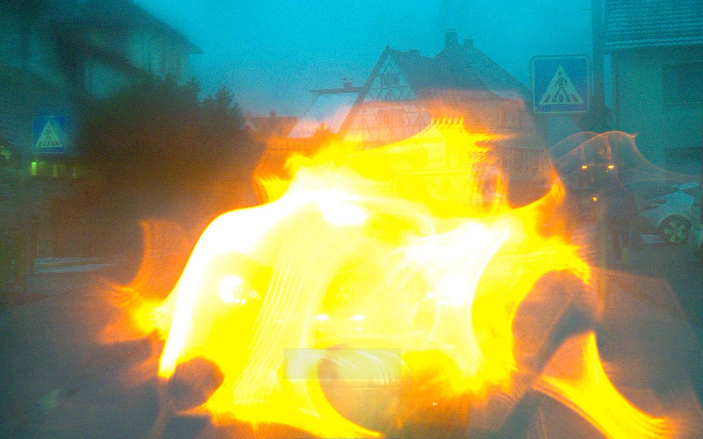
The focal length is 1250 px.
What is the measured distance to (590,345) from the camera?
11951 millimetres

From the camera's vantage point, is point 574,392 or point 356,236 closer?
point 356,236

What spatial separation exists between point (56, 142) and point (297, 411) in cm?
1958

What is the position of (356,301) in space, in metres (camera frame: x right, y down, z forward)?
(0.04, 0.50, 7.26)

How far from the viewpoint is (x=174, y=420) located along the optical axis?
7.30 m

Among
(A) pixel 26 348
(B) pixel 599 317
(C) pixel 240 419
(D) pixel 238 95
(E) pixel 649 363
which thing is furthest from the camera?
(D) pixel 238 95

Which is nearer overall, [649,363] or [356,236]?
[356,236]

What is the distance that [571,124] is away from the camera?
55.6 ft

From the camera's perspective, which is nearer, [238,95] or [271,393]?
[271,393]

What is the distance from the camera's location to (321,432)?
7.11 meters

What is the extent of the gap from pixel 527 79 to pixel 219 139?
18.9 m

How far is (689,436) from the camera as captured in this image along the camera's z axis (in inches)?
303

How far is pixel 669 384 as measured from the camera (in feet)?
31.3

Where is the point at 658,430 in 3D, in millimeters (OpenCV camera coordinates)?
(1963, 1356, 7952)

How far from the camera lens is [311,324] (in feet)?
23.6

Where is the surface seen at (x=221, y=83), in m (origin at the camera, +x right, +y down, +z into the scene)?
(-3.64, -3.71, 35.78)

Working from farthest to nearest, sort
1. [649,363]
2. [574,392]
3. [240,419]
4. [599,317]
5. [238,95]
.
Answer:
1. [238,95]
2. [599,317]
3. [649,363]
4. [574,392]
5. [240,419]

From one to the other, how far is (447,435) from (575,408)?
2027 mm

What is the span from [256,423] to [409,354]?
0.96 metres

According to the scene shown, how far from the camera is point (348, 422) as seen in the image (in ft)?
23.5

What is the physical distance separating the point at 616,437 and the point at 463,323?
1.46 metres

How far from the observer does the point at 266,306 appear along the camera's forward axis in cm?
729

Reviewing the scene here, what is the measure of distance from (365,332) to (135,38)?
2178 inches
